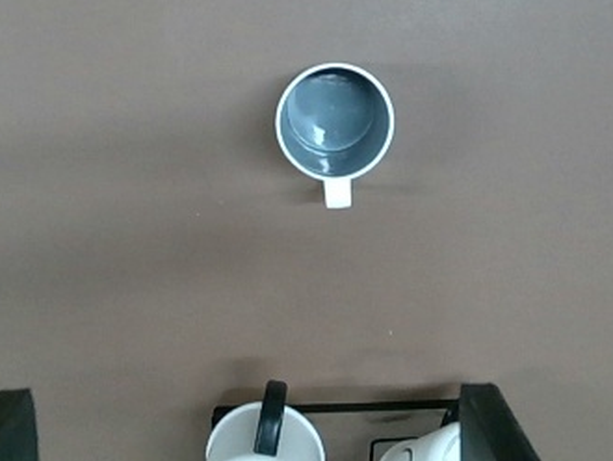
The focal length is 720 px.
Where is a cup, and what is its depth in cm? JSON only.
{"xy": [335, 116], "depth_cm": 59.1}
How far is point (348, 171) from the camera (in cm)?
54.8
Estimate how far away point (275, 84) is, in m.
0.59
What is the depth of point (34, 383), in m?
0.65
